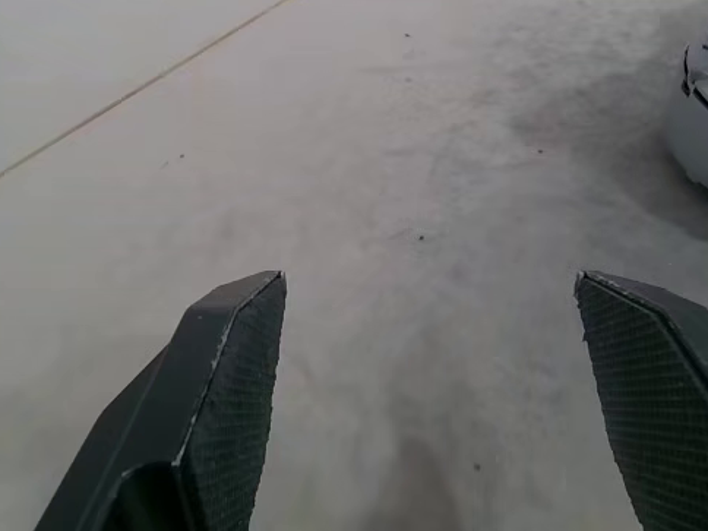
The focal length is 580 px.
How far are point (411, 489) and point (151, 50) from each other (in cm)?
25.3

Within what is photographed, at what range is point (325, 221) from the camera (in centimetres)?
18.8

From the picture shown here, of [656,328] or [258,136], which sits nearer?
[656,328]

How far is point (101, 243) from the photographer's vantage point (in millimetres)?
189

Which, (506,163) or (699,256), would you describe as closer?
(699,256)

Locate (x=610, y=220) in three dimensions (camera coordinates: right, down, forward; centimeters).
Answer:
(8.1, -1.4, 17.7)

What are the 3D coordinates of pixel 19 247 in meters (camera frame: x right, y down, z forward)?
(-0.109, -0.006, 0.191)

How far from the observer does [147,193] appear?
8.12 inches

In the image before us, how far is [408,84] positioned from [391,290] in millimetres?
118

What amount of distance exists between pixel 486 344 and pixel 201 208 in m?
0.107

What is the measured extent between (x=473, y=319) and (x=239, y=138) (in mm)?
124

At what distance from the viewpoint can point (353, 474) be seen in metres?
0.128

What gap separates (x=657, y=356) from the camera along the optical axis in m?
0.073

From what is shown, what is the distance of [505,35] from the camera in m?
0.269

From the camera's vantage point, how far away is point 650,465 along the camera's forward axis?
0.076 meters

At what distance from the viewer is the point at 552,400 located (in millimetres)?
135

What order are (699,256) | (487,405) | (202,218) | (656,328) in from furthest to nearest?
(202,218) → (699,256) → (487,405) → (656,328)

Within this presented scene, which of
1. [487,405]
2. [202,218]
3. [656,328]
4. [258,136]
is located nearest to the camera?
[656,328]

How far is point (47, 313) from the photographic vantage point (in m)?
0.169

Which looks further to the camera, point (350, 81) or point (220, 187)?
point (350, 81)

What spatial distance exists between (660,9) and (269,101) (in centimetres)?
20.2

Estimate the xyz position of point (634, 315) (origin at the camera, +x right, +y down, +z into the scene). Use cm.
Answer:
(4.0, 0.7, 8.0)

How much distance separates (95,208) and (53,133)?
2.40 inches
